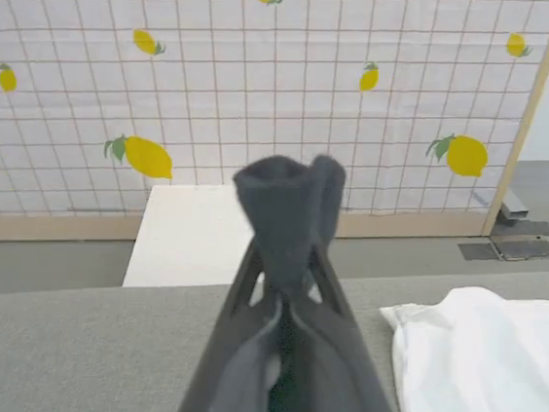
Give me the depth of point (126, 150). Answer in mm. Around 876 millimeters.
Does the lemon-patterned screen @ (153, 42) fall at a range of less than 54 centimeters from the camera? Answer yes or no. no
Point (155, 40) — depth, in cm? 75.4 centimeters.
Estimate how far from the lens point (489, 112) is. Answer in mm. The camera is 855 millimeters from point (489, 112).
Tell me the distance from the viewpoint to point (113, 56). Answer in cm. The camera is 76.7 centimeters from point (113, 56).
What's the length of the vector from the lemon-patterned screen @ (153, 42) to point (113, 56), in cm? 7.1 centimeters
